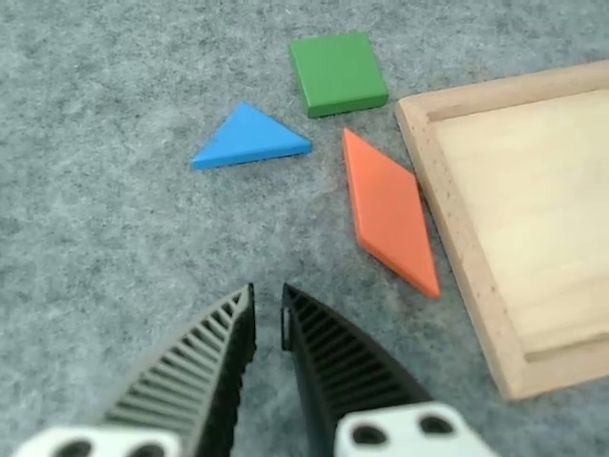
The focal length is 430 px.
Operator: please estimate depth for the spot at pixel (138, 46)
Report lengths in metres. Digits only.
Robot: 0.175
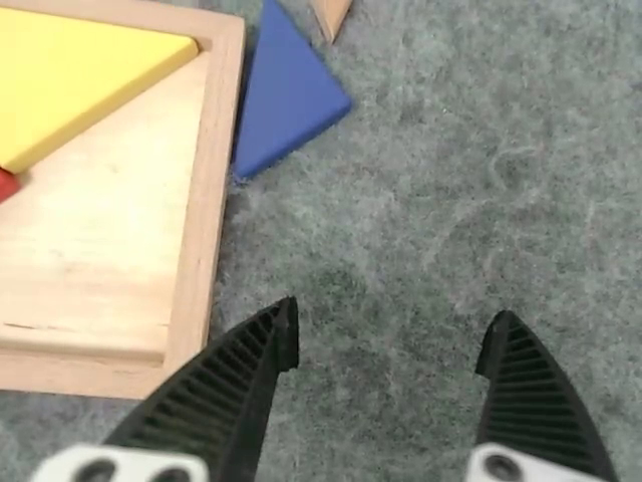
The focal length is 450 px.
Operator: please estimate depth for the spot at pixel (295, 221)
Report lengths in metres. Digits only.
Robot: 0.153
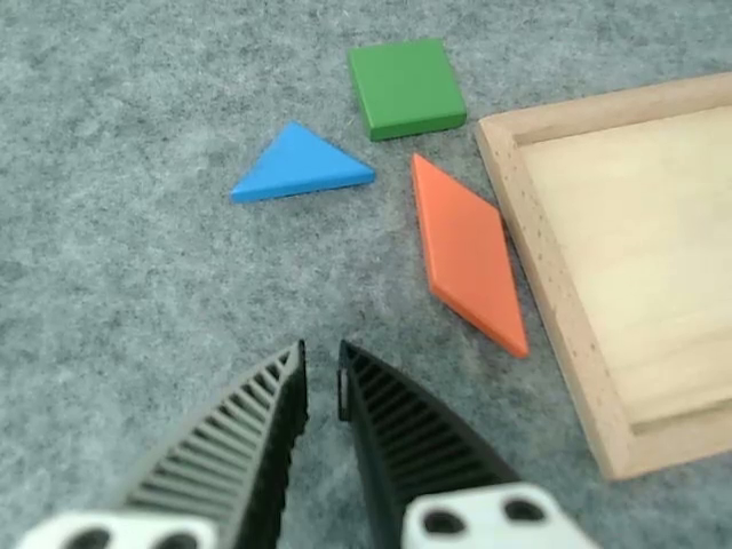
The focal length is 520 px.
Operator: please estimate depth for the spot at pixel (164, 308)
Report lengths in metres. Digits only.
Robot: 0.155
